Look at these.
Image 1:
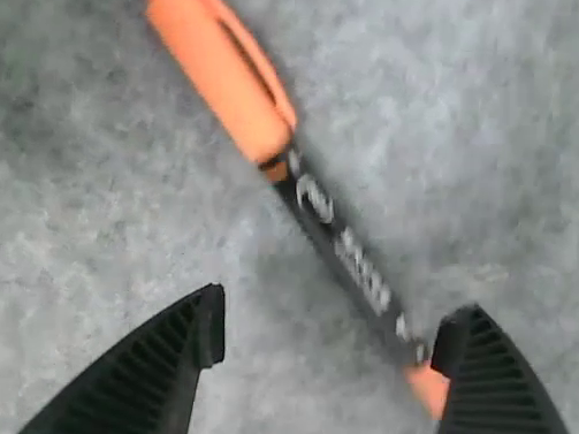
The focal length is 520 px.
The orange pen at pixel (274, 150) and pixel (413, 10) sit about 1.9 inches from each other.
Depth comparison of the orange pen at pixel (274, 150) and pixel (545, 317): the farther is pixel (545, 317).
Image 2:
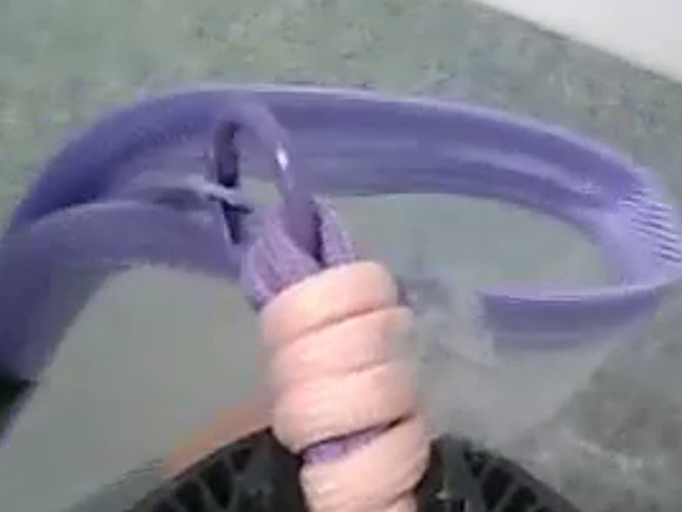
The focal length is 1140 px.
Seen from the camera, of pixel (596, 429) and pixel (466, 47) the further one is pixel (466, 47).
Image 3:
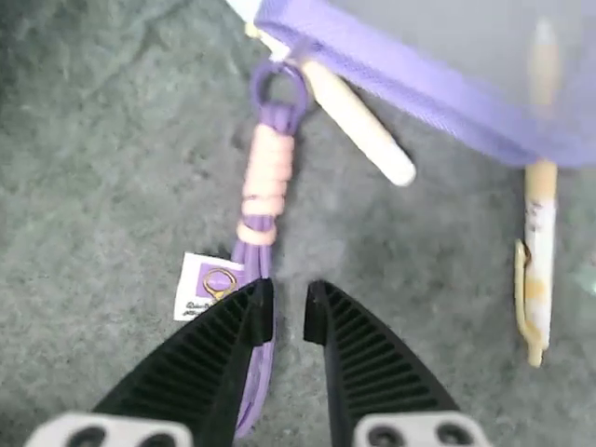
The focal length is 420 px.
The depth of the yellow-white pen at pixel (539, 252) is 7.2 inches.
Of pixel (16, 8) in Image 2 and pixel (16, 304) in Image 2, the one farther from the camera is pixel (16, 8) in Image 2.
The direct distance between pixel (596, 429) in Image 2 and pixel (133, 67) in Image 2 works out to 10.0 inches.
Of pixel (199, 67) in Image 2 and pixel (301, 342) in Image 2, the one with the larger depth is pixel (199, 67) in Image 2.
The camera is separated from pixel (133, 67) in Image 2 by 20.1 inches.
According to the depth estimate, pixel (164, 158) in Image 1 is 5.1 inches from the camera.
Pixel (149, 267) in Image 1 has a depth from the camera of 5.5 inches.
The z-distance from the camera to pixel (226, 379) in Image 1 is 6.0 inches.
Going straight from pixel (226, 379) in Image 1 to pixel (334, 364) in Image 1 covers 1.3 inches.
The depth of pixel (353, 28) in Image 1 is 5.0 inches.
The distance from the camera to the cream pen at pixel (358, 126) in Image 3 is 6.5 inches.
